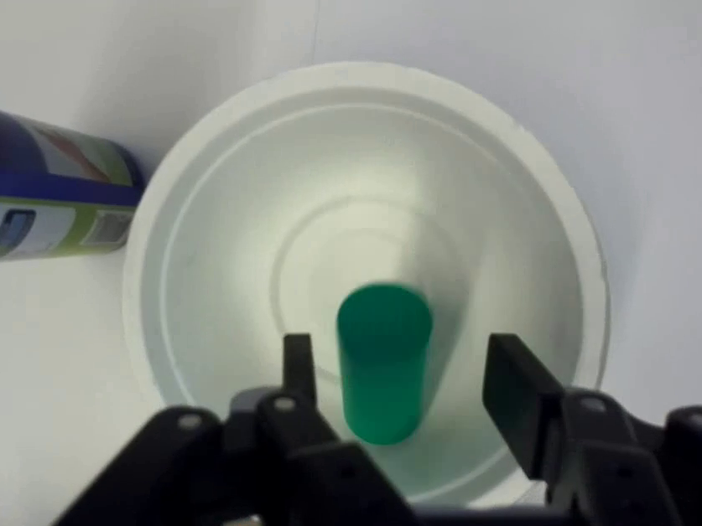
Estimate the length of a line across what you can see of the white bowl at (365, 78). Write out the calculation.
Real size ~ 15.6 cm
Edges: (147, 187), (607, 354)
Size in pixels = sqrt((607 - 147)**2 + (354 - 187)**2) = 489 px
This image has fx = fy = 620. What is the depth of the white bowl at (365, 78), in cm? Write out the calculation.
Depth = focal length * real size / size in pixels = 620 * 15.6 / 489 = 19.8 cm
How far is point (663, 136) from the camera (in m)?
0.22
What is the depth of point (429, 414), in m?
0.23
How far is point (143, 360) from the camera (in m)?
0.22
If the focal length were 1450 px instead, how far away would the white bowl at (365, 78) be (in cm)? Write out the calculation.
Depth = focal length * real size / size in pixels = 1450 * 15.6 / 489 = 46.3 cm
